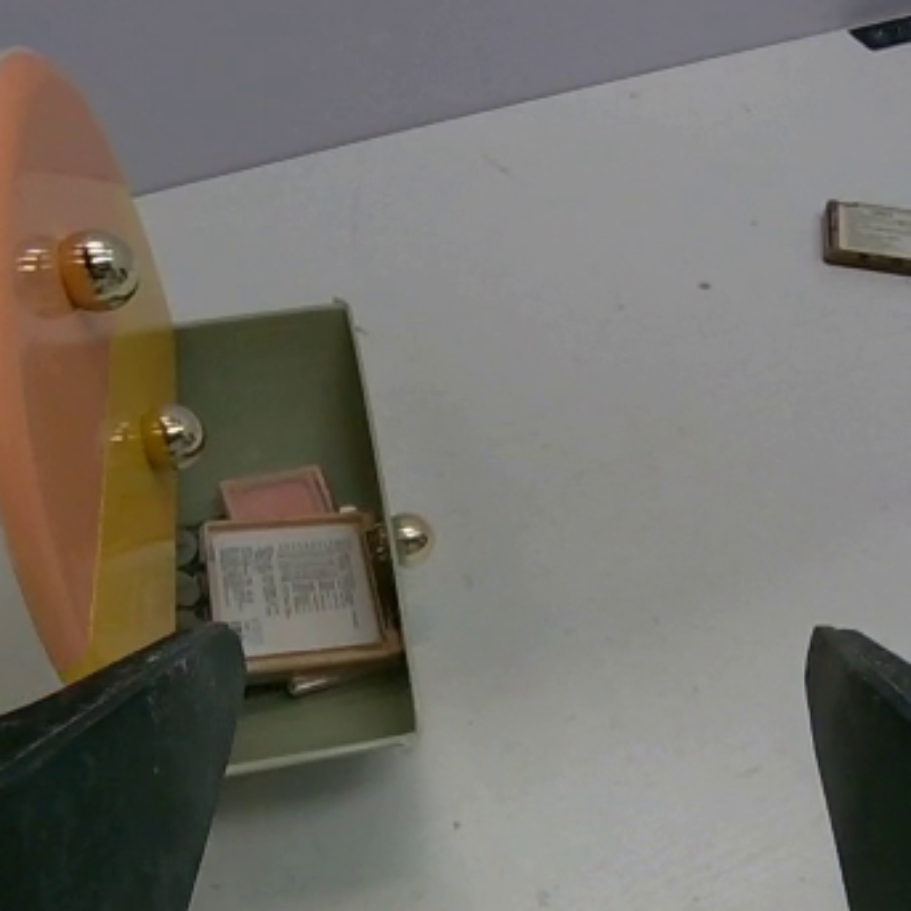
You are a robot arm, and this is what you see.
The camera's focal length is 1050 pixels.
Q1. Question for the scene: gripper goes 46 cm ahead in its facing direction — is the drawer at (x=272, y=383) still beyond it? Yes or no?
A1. No.

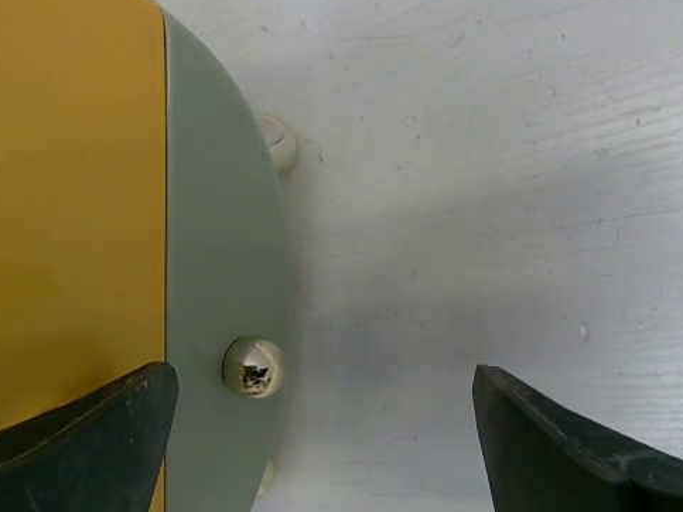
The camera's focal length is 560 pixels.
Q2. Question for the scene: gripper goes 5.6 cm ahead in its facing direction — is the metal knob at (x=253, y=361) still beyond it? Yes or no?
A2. No.

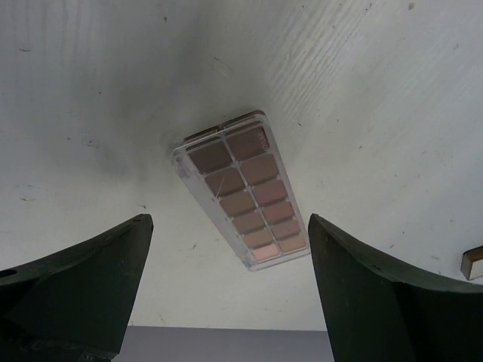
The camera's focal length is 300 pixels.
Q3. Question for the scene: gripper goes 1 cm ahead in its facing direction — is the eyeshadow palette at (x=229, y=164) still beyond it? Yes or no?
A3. Yes.

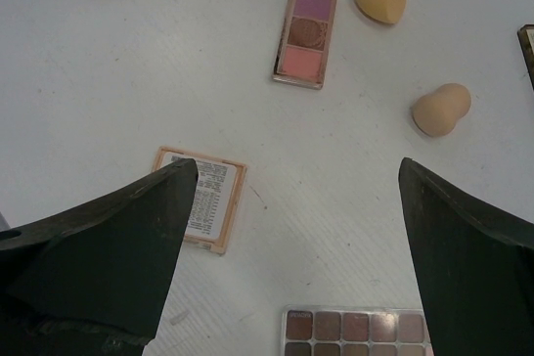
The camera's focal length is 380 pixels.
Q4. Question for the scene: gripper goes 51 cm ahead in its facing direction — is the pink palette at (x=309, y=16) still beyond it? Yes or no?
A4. No.

